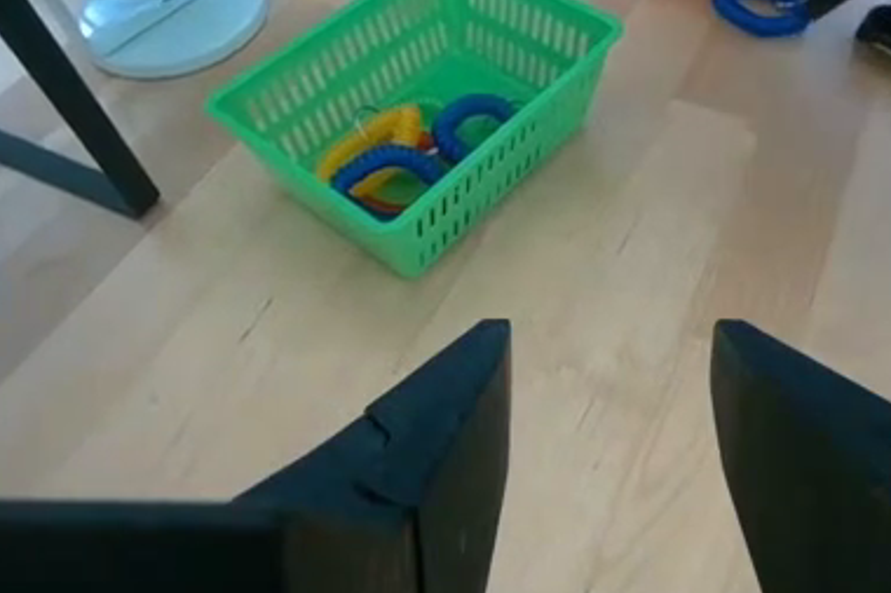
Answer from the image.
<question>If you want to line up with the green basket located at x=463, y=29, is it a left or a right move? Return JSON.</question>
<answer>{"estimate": "left"}</answer>
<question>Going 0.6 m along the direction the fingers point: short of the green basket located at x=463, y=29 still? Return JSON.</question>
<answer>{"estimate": false}</answer>
